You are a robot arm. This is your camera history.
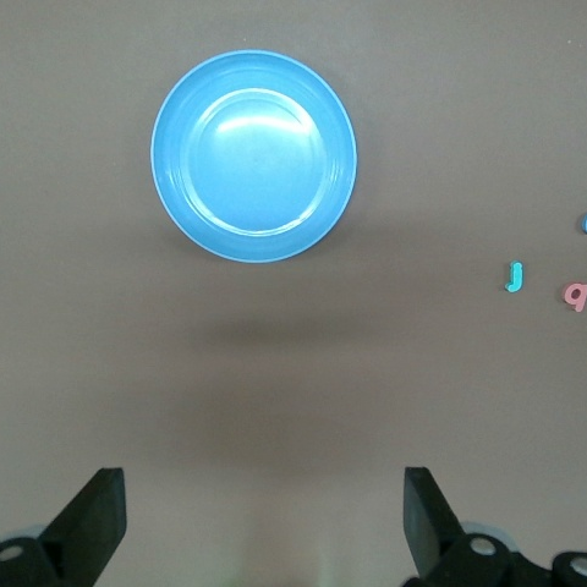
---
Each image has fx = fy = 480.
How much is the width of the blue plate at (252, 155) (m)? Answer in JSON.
{"estimate_m": 0.198}
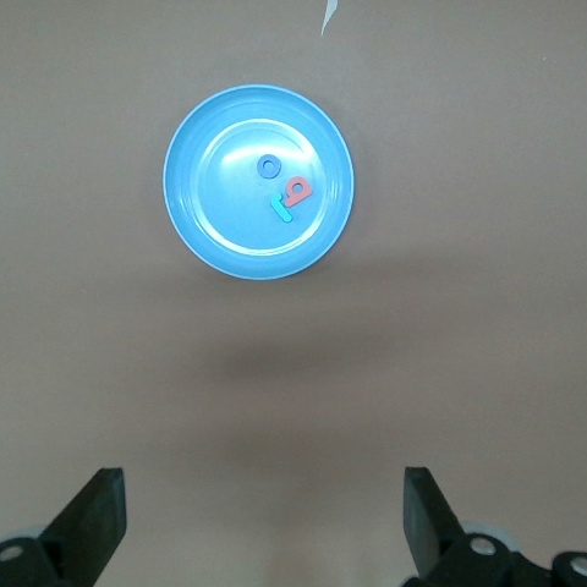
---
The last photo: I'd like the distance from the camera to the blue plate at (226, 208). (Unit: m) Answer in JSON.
{"estimate_m": 0.518}
